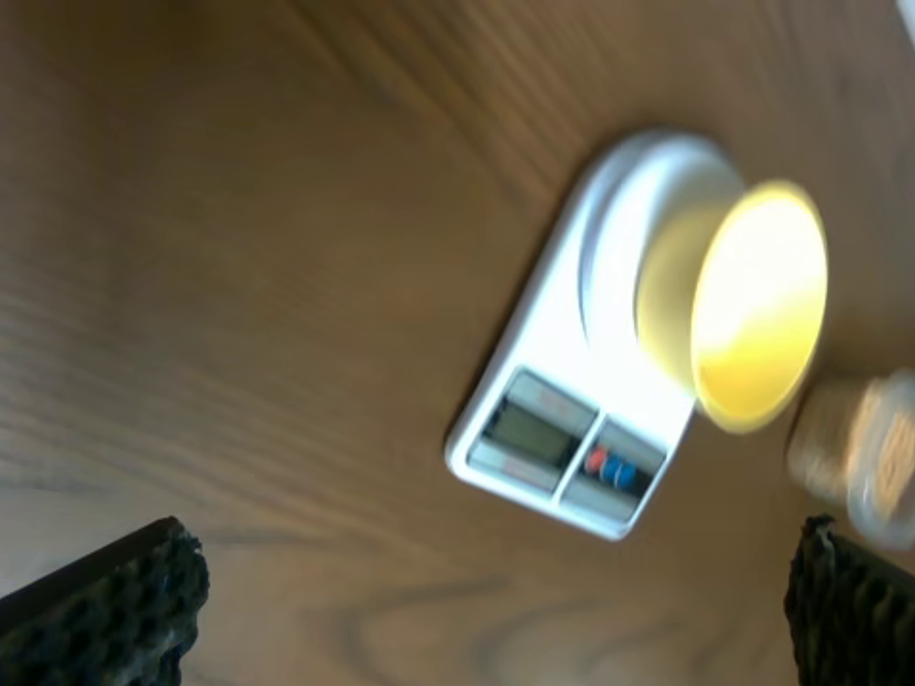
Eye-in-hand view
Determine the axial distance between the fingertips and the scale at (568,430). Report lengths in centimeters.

20.8

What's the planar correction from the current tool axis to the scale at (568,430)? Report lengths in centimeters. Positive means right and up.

(3.5, -11.6)

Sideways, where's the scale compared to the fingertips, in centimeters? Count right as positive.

3.5

